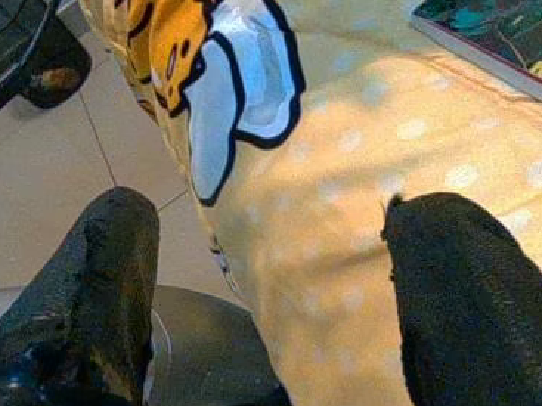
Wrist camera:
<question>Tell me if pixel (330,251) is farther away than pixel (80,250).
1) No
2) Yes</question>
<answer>2) Yes</answer>
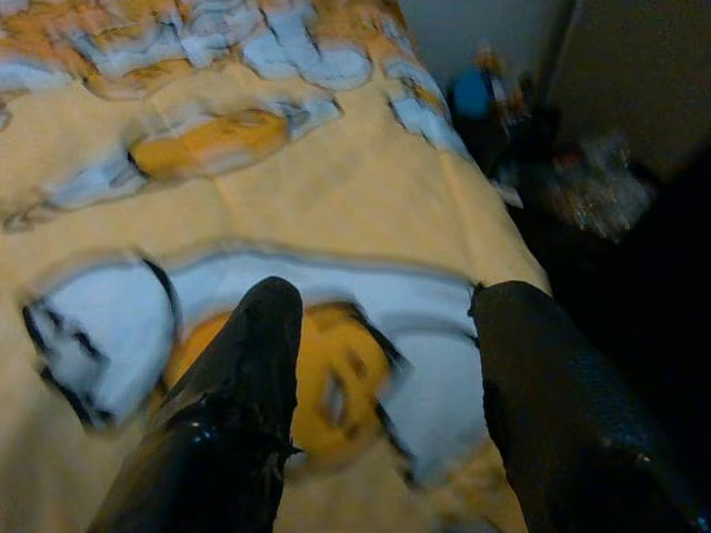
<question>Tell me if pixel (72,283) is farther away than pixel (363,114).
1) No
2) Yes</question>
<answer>1) No</answer>
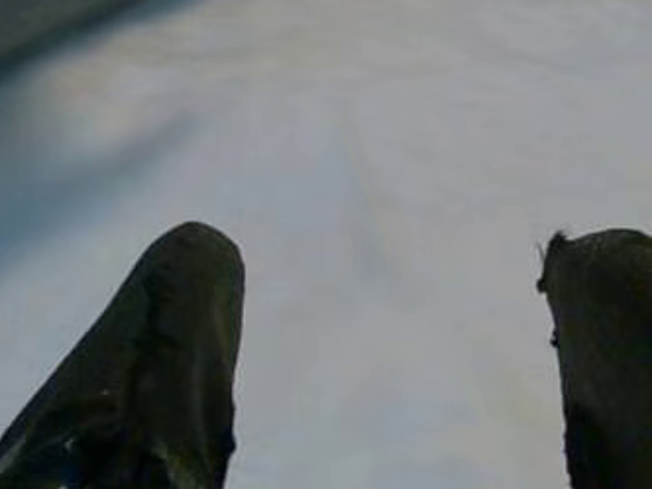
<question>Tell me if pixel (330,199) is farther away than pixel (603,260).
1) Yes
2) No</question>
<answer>1) Yes</answer>
